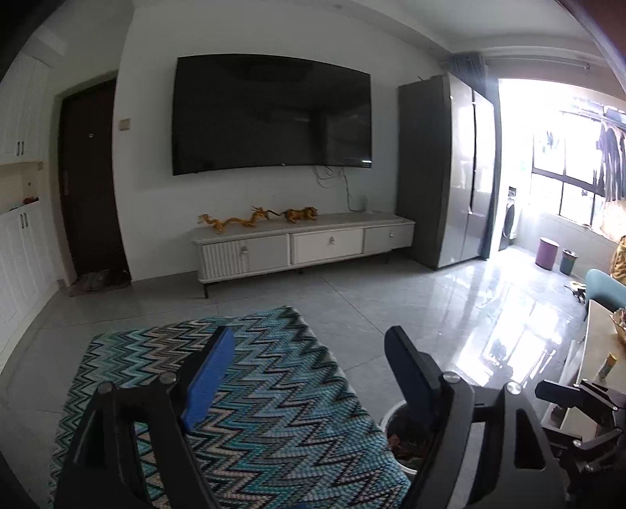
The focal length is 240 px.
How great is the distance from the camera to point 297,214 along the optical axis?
1733 millimetres

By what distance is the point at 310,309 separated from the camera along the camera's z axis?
1.44 meters

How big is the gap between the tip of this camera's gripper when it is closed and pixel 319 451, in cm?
27.3

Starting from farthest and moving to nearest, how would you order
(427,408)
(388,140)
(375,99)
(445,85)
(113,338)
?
1. (388,140)
2. (375,99)
3. (445,85)
4. (113,338)
5. (427,408)

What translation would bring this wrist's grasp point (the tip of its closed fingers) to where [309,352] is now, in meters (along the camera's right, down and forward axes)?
(0.000, 0.143, 0.332)

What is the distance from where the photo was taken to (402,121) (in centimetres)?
190.7

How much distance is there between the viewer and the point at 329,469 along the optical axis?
23.9 centimetres

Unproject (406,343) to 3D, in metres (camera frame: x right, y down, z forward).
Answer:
(0.045, 0.037, 0.100)

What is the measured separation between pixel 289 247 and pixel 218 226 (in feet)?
1.68

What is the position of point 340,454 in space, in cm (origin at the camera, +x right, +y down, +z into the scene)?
(4.4, 27.3, 26.2)

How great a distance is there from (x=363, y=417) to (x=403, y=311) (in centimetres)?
120.9

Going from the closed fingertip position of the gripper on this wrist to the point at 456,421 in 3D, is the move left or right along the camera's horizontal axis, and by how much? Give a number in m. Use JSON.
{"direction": "right", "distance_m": 0.048}

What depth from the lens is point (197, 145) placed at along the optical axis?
1.34 metres

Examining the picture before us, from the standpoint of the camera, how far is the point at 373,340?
1178 millimetres

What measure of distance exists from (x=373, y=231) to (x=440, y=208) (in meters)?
0.64

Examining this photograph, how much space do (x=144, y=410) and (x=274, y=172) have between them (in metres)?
1.79

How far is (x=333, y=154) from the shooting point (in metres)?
1.76

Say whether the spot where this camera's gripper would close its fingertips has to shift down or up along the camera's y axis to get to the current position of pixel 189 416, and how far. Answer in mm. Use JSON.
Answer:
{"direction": "down", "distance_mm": 20}

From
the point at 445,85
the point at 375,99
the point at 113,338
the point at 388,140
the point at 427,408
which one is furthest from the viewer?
the point at 388,140

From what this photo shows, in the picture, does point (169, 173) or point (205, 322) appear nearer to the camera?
point (205, 322)

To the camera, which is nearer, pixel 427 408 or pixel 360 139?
pixel 427 408

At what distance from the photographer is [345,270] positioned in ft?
6.41

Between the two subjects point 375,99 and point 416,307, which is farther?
point 375,99

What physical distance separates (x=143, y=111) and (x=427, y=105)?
7.395ft

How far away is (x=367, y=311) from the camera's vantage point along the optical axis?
142.1cm

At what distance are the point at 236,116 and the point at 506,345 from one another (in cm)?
226.2

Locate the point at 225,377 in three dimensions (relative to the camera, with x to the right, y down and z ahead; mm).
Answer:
(-157, 213, 396)
